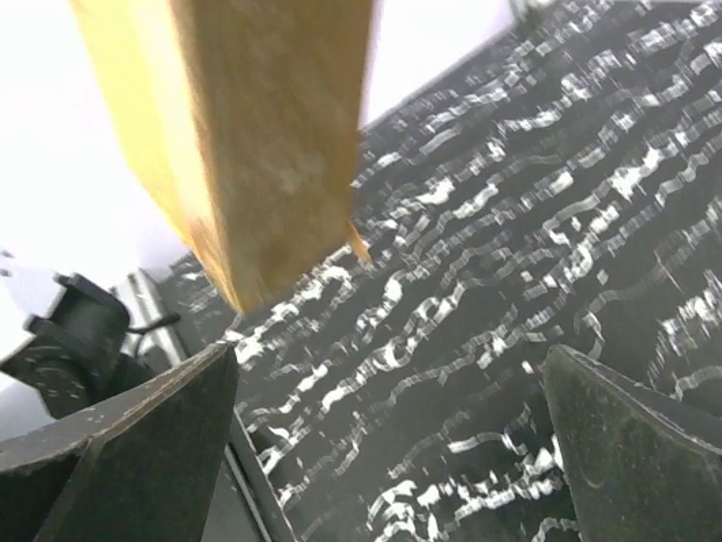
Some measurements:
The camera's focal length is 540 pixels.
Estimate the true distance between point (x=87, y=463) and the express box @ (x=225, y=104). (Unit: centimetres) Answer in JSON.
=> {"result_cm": 7.7}
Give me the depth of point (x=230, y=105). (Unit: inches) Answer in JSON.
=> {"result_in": 4.8}
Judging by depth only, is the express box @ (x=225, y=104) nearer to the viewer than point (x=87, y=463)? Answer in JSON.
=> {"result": false}
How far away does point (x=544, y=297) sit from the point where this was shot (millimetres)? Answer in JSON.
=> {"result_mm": 404}
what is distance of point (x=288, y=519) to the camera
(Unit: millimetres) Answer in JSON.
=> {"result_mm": 366}
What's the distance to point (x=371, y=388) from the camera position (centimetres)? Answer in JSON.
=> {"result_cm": 41.7}
